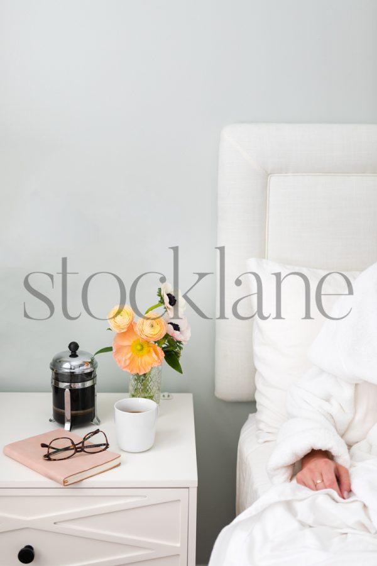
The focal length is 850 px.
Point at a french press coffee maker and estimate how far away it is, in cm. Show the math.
Pixel: (73, 387)
Opposite edges: (73, 342), (75, 424)
Apparent size = √((75 - 73)² + (424 - 342)²) = 82 px
Physical size ≈ 19.0 cm
Distance = focal length · physical size / apparent size = 850 · 19.0 / 82 = 197.0 cm
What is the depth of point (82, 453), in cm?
182.3
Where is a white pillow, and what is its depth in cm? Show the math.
Pixel: (286, 332)
Opposite edges: (261, 441), (302, 267)
Apparent size = √((302 - 261)² + (441 - 267)²) = 179 px
Physical size ≈ 42.9 cm
Distance = focal length · physical size / apparent size = 850 · 42.9 / 179 = 203.7 cm
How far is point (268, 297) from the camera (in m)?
2.06
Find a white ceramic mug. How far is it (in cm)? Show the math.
Pixel: (136, 423)
Opposite edges: (134, 451), (137, 397)
Apparent size = √((137 - 134)² + (451 - 397)²) = 54 px
Physical size ≈ 11.9 cm
Distance = focal length · physical size / apparent size = 850 · 11.9 / 54 = 187.3 cm
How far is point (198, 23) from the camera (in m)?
2.15
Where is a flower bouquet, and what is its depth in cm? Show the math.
Pixel: (149, 341)
Opposite edges: (131, 396), (168, 283)
Apparent size = √((168 - 131)² + (396 - 283)²) = 119 px
Physical size ≈ 28.1 cm
Distance = focal length · physical size / apparent size = 850 · 28.1 / 119 = 200.7 cm
